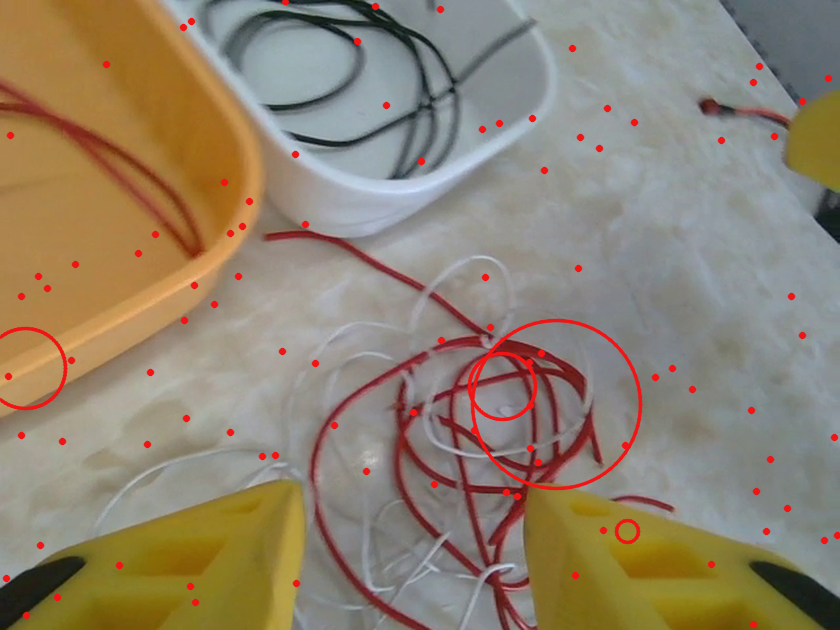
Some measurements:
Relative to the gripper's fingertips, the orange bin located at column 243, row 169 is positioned 6.0 centimetres to the left, 4.0 centimetres up and 11.4 centimetres forward.
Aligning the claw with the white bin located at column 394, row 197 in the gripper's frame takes 0.8 centimetres to the left and 2.6 centimetres up.
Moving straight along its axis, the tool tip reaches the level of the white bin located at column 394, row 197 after 13.3 centimetres.
